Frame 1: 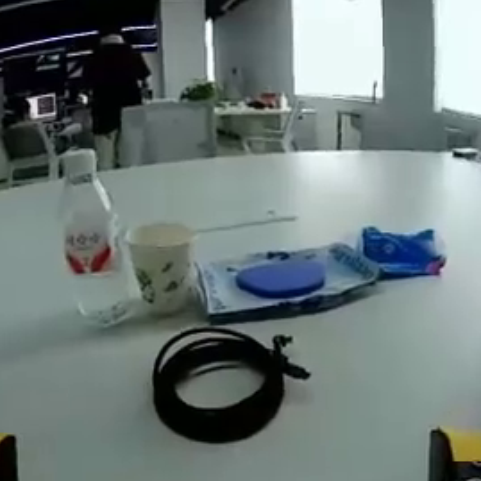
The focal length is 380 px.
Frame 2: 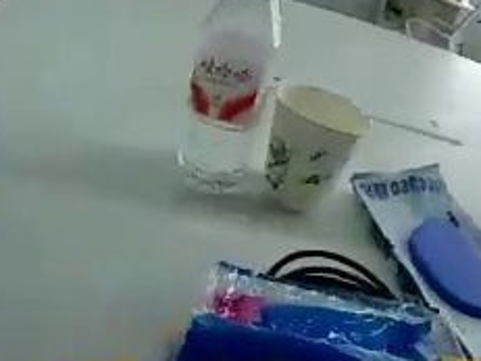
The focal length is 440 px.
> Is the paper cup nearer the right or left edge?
Right
